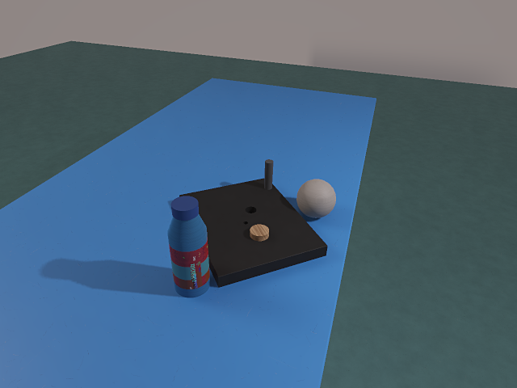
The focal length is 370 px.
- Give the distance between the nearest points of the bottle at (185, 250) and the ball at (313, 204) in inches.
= 7.3
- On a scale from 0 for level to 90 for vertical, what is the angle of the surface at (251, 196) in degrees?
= 0
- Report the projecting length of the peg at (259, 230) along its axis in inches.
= 0.4
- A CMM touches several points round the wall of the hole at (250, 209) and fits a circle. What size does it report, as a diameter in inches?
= 0.7
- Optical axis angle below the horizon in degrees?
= 33
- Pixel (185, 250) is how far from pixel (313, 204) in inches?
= 9.2
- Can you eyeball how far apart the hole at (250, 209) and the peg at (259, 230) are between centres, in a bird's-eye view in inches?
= 2.5
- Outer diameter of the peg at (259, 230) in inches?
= 1.1
